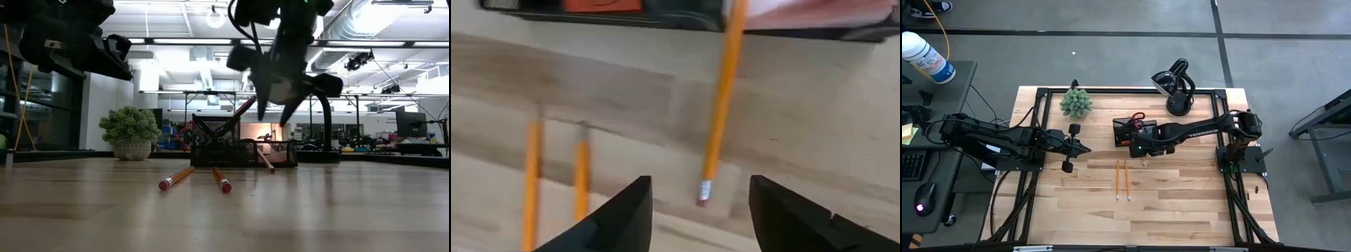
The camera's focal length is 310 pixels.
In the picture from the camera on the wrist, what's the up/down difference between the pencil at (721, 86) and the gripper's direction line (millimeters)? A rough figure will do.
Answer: 19 mm up
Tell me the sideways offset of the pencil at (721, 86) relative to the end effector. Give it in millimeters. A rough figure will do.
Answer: 15 mm right
